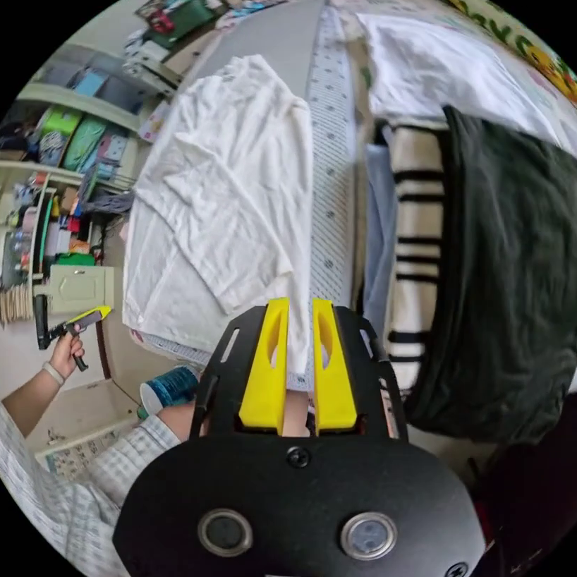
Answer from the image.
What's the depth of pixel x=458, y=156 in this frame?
Approx. 4.7 inches.

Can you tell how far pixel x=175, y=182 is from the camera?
Approx. 14.3 inches.

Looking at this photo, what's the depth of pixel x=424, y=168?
Approx. 5.7 inches.

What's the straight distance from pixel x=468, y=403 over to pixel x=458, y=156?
Approx. 9.6 inches.

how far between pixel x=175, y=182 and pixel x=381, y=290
Approx. 17.6 inches.

